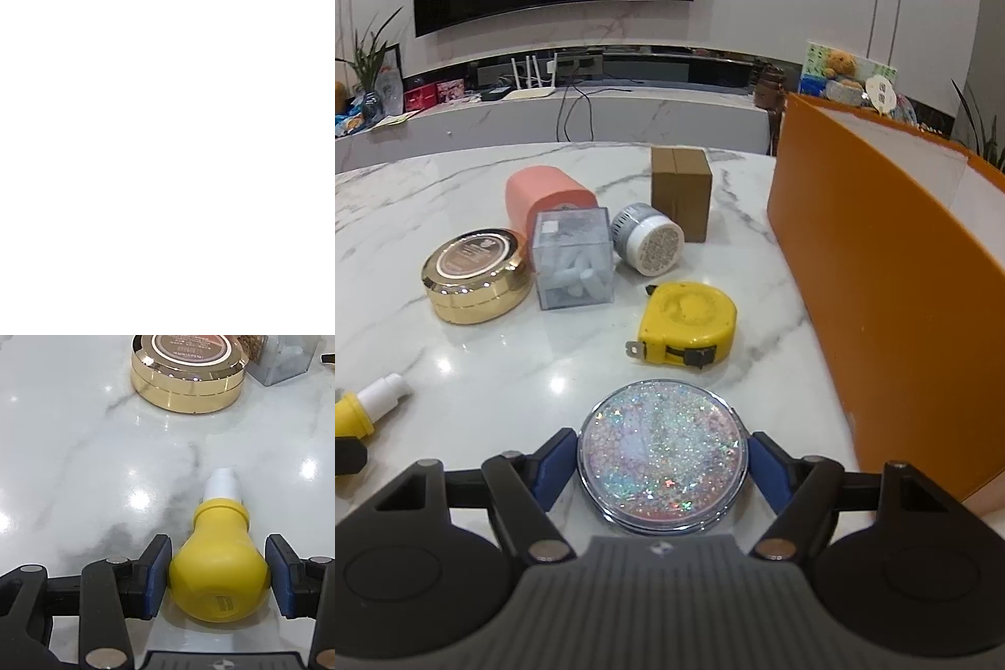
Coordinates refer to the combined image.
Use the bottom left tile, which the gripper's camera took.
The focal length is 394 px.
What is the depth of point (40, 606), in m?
0.08
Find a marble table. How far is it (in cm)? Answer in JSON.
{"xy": [11, 395], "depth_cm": 22.1}
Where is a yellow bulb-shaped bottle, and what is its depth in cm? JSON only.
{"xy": [220, 568], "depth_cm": 12.3}
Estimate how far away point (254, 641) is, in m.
0.15
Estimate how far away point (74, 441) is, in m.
0.20
